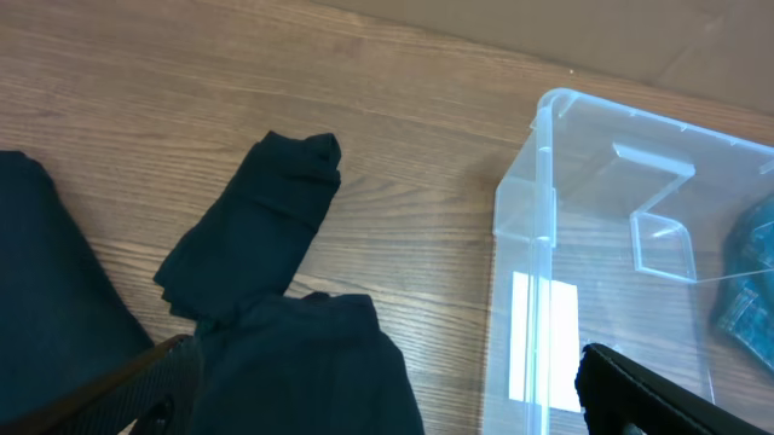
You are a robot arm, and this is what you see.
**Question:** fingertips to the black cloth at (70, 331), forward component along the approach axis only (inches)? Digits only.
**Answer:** 5.7

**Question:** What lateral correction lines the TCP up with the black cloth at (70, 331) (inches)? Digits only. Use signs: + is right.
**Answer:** -9.1

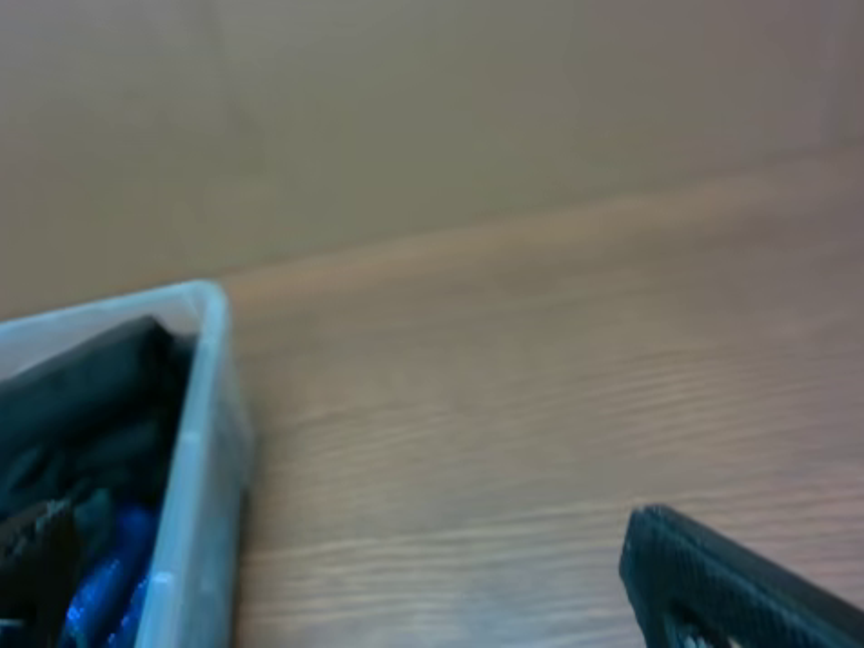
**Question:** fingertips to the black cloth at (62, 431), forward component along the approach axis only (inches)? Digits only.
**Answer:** 8.4

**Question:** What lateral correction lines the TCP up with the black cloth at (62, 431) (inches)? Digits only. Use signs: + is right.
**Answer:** -6.7

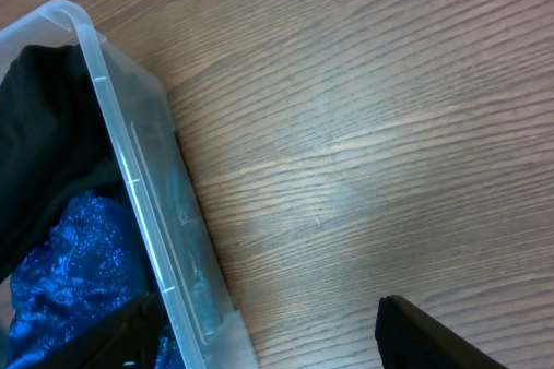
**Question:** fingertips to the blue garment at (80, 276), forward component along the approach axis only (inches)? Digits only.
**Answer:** 6.1

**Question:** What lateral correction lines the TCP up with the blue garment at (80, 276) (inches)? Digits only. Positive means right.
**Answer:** -6.0

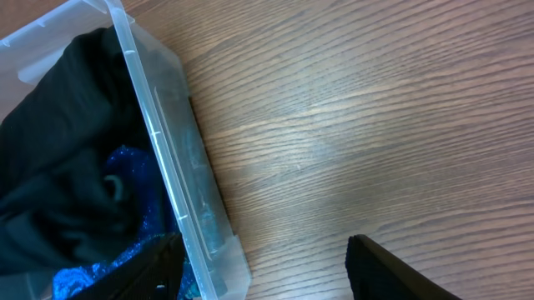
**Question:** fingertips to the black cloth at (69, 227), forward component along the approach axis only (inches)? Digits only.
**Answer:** 5.1

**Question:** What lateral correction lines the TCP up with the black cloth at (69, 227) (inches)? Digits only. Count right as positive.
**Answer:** -7.4

